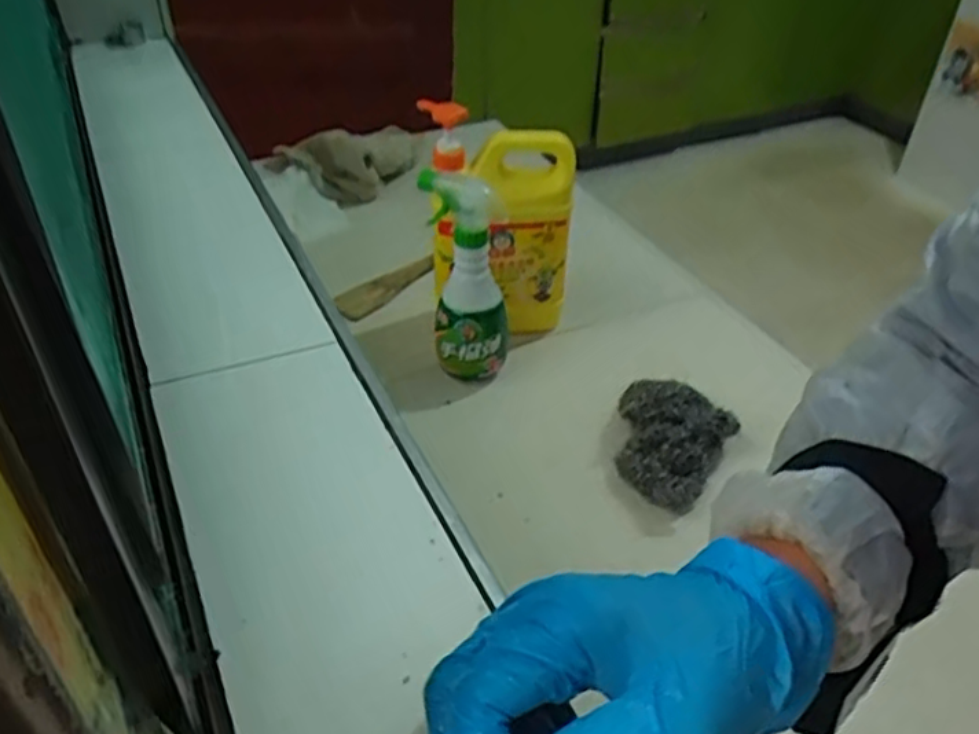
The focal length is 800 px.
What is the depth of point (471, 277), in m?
0.802
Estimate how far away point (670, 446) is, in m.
0.743
